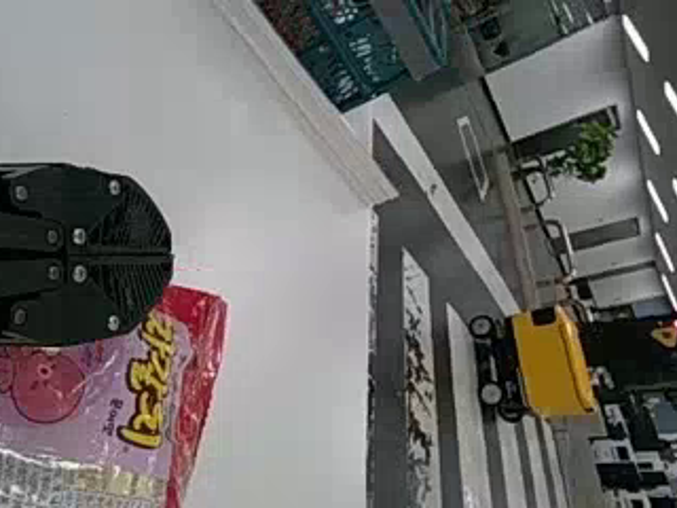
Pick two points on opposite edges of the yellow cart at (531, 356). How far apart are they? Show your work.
Real size: about 73.2 cm
Edge pixels: (525, 312), (539, 415)
Size in pixels = sqrt((539 - 525)^2 + (415 - 312)^2) = 104 px
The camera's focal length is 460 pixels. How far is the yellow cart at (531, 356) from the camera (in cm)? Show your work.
Distance from the camera = focal length * real size / size in pixels = 460 * 73.2 / 104 = 323.8 cm
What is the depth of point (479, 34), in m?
8.78
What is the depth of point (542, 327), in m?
3.34
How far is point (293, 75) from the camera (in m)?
0.49
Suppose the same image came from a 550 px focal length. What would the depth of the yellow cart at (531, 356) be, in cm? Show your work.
Distance from the camera = focal length * real size / size in pixels = 550 * 73.2 / 104 = 387.1 cm
